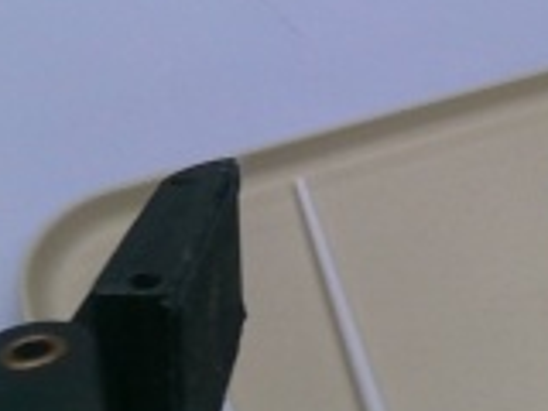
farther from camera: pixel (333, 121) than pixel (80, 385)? Yes
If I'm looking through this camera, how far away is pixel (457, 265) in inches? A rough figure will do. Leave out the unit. 10
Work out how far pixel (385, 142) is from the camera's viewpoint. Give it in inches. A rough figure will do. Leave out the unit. 11
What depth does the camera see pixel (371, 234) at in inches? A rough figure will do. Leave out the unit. 10
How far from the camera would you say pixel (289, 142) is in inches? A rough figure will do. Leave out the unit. 11
